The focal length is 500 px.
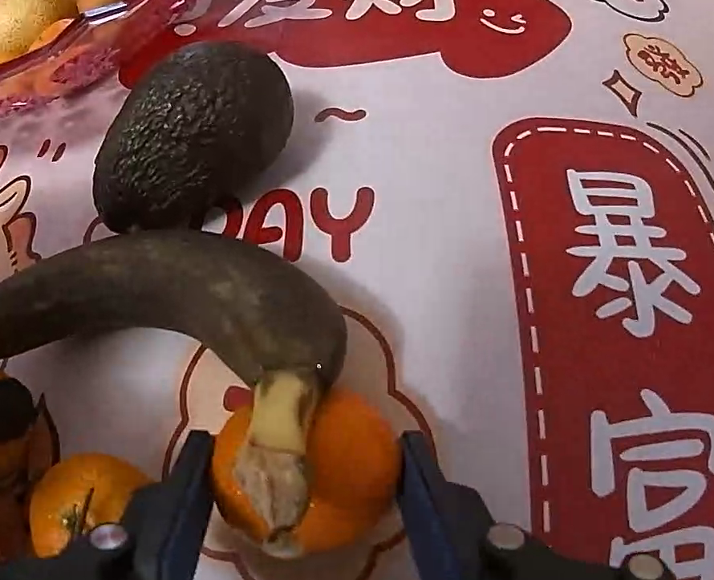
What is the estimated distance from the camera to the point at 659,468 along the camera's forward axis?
12.1cm

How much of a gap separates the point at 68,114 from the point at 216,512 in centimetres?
22.4

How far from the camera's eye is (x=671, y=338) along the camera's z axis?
0.462 feet

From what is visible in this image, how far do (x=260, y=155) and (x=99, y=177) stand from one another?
0.057m

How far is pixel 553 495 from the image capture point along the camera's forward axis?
122 mm

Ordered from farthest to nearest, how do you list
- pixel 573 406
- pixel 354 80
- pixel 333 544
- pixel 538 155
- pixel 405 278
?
pixel 354 80 > pixel 538 155 > pixel 405 278 > pixel 573 406 > pixel 333 544

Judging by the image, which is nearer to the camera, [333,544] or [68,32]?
[333,544]

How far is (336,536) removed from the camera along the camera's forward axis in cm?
9.3

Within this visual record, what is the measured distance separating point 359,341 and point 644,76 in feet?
0.670

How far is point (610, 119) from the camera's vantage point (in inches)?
7.46

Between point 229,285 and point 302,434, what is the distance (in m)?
0.047

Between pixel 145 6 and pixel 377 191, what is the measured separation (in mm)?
119

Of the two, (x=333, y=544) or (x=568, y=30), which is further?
(x=568, y=30)

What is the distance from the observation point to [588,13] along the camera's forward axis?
0.235 meters

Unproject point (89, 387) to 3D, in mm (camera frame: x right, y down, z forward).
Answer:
(-90, 33, 146)

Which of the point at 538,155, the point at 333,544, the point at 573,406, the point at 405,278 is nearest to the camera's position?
the point at 333,544

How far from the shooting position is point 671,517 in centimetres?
11.4

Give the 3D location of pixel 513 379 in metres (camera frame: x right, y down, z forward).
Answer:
(0.047, 0.026, 0.139)

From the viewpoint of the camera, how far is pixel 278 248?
0.549 ft

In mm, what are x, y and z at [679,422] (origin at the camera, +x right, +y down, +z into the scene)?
(103, 40, 127)

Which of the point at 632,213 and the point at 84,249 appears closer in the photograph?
the point at 84,249

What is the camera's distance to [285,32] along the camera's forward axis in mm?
236

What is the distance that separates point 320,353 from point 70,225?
0.472 ft
